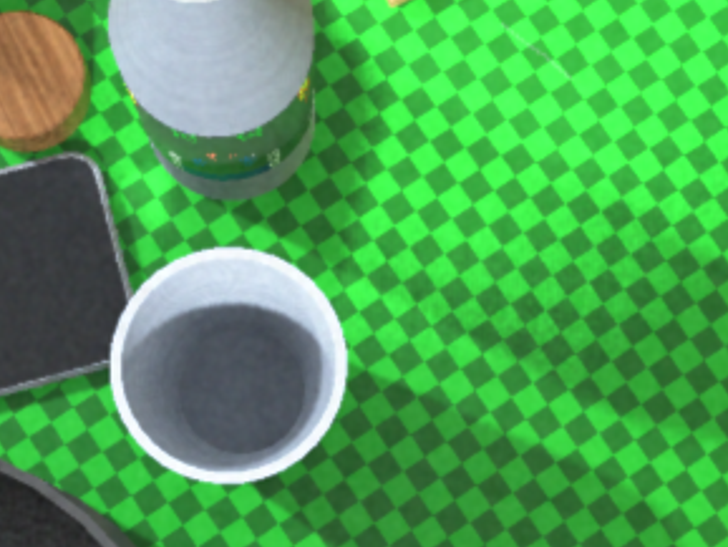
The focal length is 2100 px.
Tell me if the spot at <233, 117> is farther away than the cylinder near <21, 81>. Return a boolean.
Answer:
false
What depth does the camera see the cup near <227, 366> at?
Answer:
73.5 cm
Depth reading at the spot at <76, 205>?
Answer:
73.7 cm
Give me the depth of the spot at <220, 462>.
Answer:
67.4 cm
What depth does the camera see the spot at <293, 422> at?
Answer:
73.3 cm
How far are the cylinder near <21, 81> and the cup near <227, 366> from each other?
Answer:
12.2 cm
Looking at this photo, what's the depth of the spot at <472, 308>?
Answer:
74.3 cm
